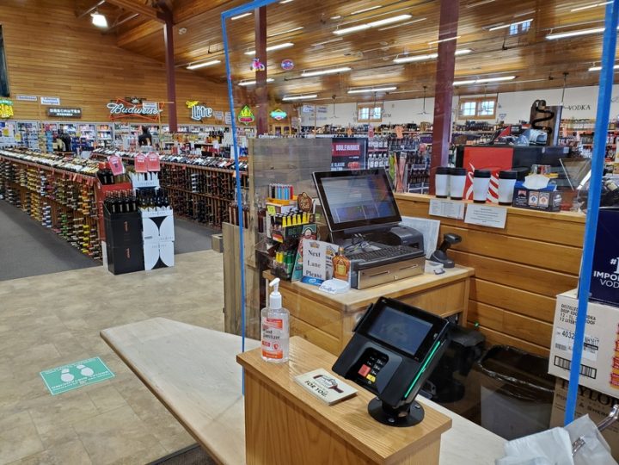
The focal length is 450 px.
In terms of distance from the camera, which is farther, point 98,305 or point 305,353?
point 98,305

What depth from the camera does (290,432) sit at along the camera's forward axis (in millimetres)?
1072

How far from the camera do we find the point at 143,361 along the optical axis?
2072mm

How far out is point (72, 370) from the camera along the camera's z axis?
11.2 ft

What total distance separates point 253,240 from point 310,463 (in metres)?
1.47

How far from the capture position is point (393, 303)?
1024mm

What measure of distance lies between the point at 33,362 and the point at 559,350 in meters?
3.65

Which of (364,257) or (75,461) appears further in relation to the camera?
(75,461)

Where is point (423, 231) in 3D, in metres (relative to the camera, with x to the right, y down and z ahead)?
(0.62, -0.01, 2.47)

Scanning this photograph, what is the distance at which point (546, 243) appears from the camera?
2.07 m

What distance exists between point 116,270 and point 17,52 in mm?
13333

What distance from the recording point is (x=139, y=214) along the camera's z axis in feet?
19.5

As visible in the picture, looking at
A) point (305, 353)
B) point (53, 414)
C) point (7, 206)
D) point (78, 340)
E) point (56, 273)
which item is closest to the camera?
point (305, 353)

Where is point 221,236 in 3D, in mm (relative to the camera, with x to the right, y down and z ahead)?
(-735, 32, 3783)

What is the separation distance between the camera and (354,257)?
1977 mm

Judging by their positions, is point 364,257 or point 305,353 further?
point 364,257

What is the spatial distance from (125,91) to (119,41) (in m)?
1.81

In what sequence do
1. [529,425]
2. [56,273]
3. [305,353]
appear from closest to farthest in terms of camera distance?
[305,353], [529,425], [56,273]

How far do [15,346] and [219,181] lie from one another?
533 cm

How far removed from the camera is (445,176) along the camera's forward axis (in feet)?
8.00

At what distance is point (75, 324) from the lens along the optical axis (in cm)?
430

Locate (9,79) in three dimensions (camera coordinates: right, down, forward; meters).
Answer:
(-9.93, -5.06, 15.05)

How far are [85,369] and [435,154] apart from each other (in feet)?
14.1
